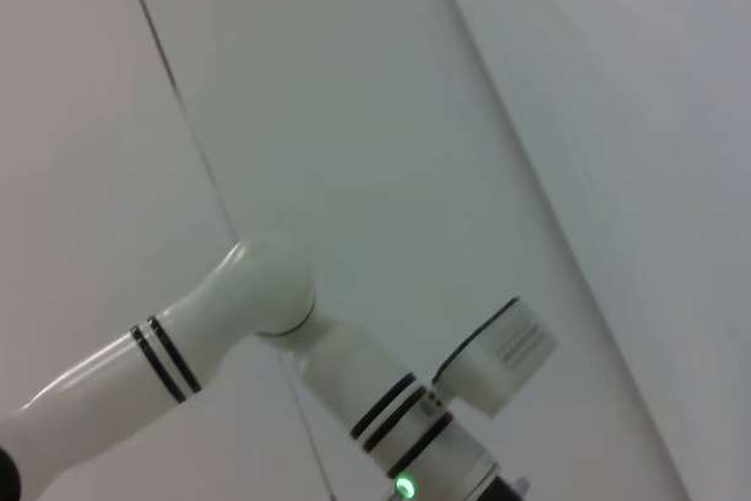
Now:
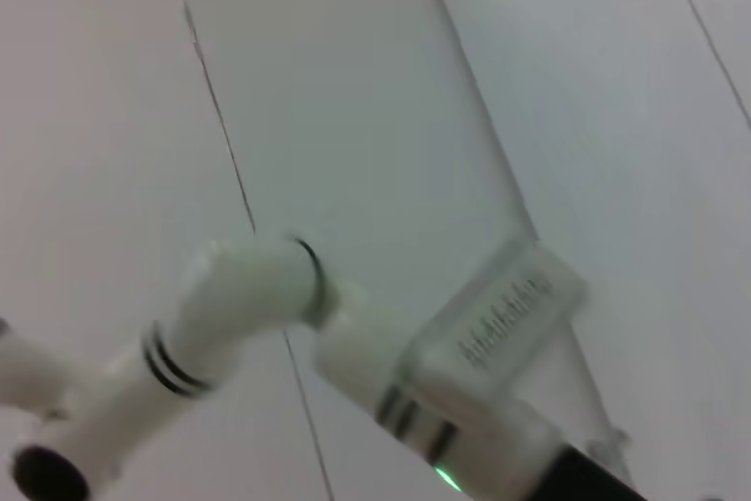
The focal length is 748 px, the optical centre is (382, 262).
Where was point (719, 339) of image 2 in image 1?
[747, 276]
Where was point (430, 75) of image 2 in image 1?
[404, 7]
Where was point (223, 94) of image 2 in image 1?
[173, 52]
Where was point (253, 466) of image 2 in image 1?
[240, 458]
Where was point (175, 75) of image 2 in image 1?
[117, 35]
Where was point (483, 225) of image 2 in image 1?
[476, 170]
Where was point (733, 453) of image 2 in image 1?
out of view
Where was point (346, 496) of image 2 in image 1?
[345, 481]
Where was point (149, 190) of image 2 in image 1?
[99, 166]
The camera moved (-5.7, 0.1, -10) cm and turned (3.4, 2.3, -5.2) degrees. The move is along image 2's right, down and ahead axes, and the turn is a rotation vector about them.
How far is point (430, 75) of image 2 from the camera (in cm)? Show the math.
In image 1: (404, 7)
Lens distortion: small
With the camera's turn undone = (404, 7) rotated by (-3.4, -2.3, 5.2) degrees = (394, 57)
Parallax in x = 394 - 430 = -36 px
Pixels from centre = 394 - 382 = 12 px
Depth = (focal length * move right - pixels from centre * move ahead) / parallax = (748 * (-5.7) - 12 * (-10)) / (-36) = (-4263.6 - (-120)) / (-36) = -4143.6 / (-36) = 115.1 cm
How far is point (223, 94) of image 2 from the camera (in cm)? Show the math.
In image 1: (173, 52)
Lens distortion: small
With the camera's turn undone = (173, 52) rotated by (-3.4, -2.3, 5.2) degrees = (162, 78)
Parallax in x = 162 - 223 = -61 px
Pixels from centre = 162 - 382 = -220 px
Depth = (focal length * move right - pixels from centre * move ahead) / parallax = (748 * (-5.7) - (-220) * (-10)) / (-61) = (-4263.6 - 2200) / (-61) = -6463.6 / (-61) = 106.0 cm
